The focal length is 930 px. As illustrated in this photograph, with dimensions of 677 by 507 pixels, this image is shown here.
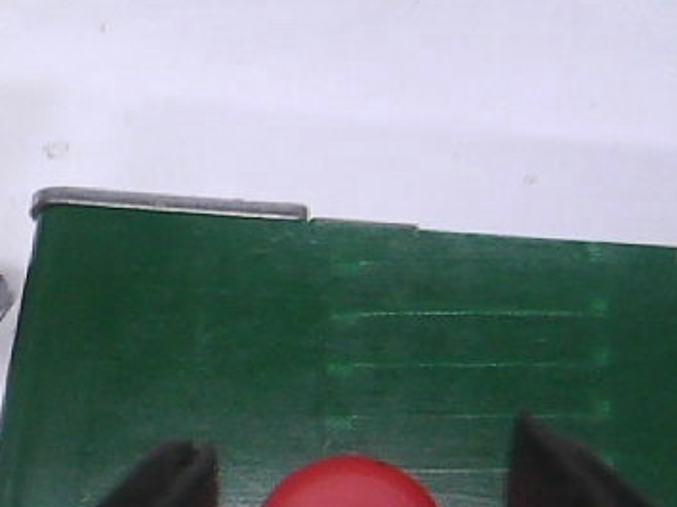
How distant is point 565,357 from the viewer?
0.864 feet

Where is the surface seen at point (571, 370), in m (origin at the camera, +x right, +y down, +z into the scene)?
(0.066, 0.033, 0.262)

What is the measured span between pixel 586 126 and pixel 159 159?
16.8 cm

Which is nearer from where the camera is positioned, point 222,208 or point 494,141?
point 222,208

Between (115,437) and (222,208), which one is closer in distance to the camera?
(115,437)

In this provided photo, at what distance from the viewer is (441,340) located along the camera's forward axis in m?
0.263

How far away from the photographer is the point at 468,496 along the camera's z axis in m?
0.248

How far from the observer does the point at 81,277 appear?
265 mm

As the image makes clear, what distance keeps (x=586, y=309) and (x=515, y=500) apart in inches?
6.04

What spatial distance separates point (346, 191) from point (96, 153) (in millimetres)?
95

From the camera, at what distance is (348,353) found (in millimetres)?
261

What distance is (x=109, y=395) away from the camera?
0.830 ft

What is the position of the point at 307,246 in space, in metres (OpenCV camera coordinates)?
(-0.009, -0.002, 0.271)

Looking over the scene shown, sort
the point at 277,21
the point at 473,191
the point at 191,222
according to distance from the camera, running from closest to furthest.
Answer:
the point at 191,222 < the point at 473,191 < the point at 277,21

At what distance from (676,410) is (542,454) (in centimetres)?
16.1

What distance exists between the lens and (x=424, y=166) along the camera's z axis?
0.362m

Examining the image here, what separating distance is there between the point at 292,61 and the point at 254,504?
0.644ft

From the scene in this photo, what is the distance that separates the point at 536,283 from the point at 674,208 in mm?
117

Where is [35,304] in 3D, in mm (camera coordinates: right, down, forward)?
(-84, 14, 262)

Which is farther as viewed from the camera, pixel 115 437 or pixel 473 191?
pixel 473 191

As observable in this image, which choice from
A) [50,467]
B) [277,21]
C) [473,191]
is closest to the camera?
[50,467]

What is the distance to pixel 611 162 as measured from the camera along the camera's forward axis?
36.7cm

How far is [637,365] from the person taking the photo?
0.263m
